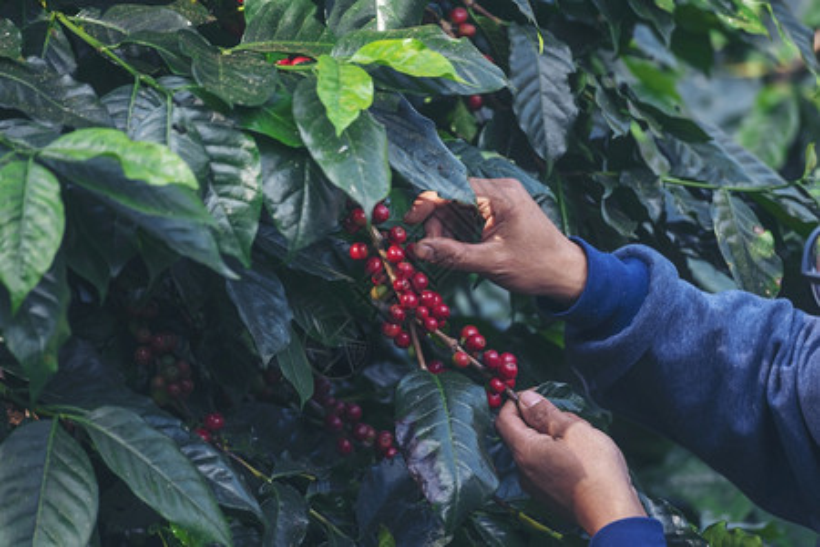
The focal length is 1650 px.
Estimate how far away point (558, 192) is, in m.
1.661
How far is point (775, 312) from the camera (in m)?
1.636
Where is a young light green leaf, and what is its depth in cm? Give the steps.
Pixel: (124, 154)
Edge pixels: (51, 143), (195, 177)
Apparent size = √((195 − 51)² + (177 − 143)²) = 148 px
True size ≈ 10.6 cm
Depth = focal length × true size ÷ apparent size = 1650 × 10.6 ÷ 148 = 118.2 cm
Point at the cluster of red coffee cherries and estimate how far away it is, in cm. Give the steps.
Pixel: (421, 305)
Edge pixels: (347, 216), (502, 402)
Apparent size = √((502 − 347)² + (402 − 216)²) = 242 px
True size ≈ 21.6 cm
Depth = focal length × true size ÷ apparent size = 1650 × 21.6 ÷ 242 = 147.3 cm
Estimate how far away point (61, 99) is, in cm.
130.7
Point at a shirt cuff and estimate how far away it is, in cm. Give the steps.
Pixel: (604, 294)
Edge pixels: (567, 321), (644, 263)
Apparent size = √((644 − 567)² + (321 − 263)²) = 96 px
True size ≈ 9.4 cm
Depth = focal length × true size ÷ apparent size = 1650 × 9.4 ÷ 96 = 161.6 cm
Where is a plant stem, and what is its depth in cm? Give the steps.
Pixel: (106, 51)
Edge pixels: (53, 13), (168, 93)
Apparent size = √((168 − 53)² + (93 − 13)²) = 140 px
True size ≈ 11.6 cm
Depth = focal length × true size ÷ apparent size = 1650 × 11.6 ÷ 140 = 136.7 cm
